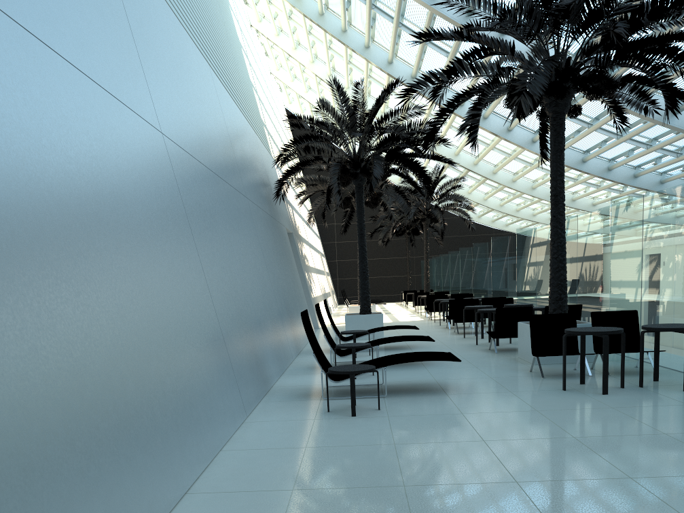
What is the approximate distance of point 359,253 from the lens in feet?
52.9

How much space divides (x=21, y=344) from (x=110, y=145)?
2572 millimetres

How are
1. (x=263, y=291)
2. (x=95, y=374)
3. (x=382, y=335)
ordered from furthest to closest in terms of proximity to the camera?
1. (x=382, y=335)
2. (x=263, y=291)
3. (x=95, y=374)

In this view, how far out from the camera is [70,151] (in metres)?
4.17

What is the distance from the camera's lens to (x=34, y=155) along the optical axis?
11.9 ft

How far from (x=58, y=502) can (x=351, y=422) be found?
3.90m

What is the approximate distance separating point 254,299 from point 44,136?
5.71 m

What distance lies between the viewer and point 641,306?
9.65 meters

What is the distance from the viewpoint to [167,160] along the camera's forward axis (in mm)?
6677

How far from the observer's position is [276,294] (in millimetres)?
11950

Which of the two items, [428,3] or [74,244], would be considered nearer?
[74,244]

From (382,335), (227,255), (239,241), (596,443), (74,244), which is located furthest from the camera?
(382,335)

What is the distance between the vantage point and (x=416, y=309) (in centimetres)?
2709

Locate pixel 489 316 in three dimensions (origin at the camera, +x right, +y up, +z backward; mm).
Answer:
(3315, -1339, -13317)

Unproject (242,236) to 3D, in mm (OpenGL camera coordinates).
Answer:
(-1648, 322, -10056)

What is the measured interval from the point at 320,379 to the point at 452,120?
1704 centimetres

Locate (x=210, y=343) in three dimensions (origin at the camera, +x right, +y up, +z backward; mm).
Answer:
(-1368, -894, -6081)

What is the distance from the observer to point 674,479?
13.2ft

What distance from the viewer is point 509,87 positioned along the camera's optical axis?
34.0ft

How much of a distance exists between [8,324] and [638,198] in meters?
9.46

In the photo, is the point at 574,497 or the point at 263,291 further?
the point at 263,291

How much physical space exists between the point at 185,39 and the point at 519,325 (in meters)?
7.32

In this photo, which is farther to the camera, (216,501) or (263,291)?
(263,291)
